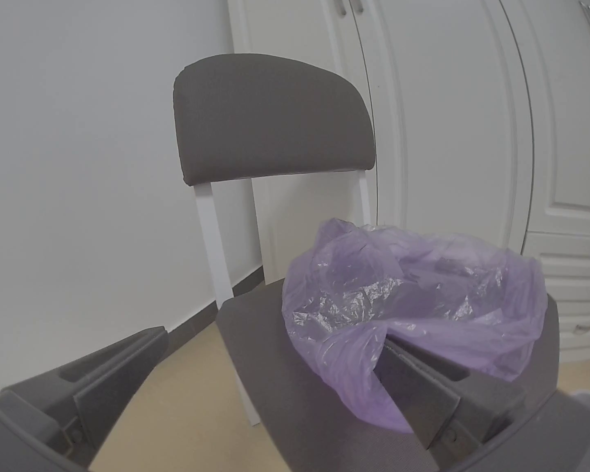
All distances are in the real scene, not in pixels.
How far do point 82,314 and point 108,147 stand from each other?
47.9 centimetres

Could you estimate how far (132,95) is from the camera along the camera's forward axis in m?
0.44

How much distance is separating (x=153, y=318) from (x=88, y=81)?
770 millimetres

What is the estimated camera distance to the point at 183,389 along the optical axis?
524 millimetres

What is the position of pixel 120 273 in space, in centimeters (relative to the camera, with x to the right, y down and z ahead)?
(-50.8, 11.9, 49.0)

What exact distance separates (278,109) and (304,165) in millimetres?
96

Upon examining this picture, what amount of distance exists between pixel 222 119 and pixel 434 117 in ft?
1.53

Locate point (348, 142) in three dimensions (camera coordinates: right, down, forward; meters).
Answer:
(0.105, -0.174, 0.378)

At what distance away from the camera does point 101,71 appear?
337 mm

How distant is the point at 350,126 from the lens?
0.38 meters

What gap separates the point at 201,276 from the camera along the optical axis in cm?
78.2

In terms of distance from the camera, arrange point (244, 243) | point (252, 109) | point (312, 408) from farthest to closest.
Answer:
1. point (244, 243)
2. point (252, 109)
3. point (312, 408)

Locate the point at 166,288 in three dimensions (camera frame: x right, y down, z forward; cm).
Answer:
(-43.9, 18.7, 64.2)

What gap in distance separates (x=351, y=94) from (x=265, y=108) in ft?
0.71

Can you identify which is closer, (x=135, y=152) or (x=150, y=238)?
(x=135, y=152)

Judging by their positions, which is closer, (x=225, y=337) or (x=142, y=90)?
(x=225, y=337)

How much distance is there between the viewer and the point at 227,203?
78.1 centimetres

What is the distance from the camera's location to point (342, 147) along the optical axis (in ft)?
1.22

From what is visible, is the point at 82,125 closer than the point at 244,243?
Yes

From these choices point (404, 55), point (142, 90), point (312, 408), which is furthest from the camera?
point (142, 90)

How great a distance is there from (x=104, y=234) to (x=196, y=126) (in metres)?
0.48

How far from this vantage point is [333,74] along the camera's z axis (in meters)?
0.35

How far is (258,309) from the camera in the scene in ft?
0.87
